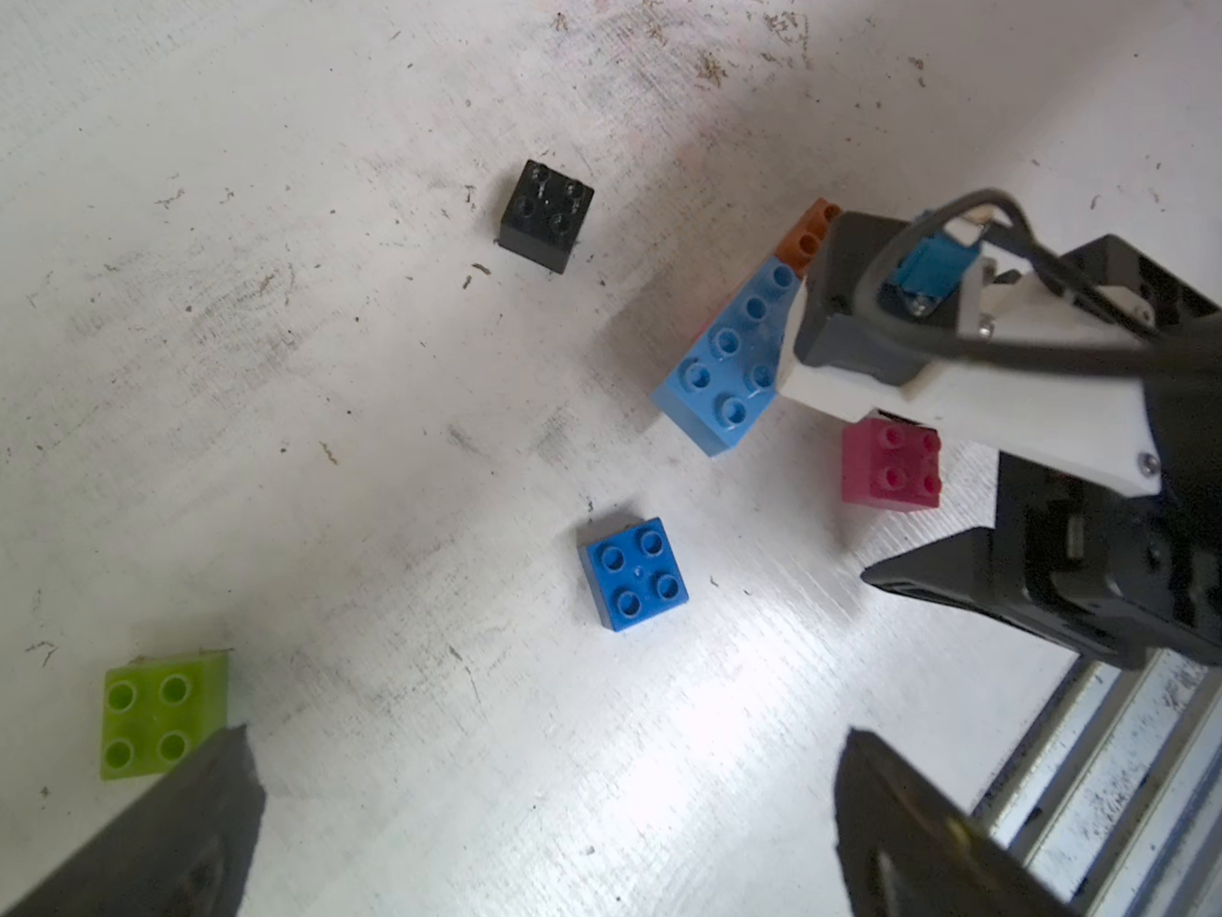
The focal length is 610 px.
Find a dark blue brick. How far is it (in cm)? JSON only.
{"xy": [633, 573], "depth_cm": 22.7}
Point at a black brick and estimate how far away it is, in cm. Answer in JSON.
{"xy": [545, 214], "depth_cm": 25.4}
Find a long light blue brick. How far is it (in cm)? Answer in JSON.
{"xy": [730, 364], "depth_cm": 20.8}
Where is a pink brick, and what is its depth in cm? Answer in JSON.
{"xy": [891, 462], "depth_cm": 24.9}
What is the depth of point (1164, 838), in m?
0.247
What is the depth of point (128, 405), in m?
0.235
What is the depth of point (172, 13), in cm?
27.2
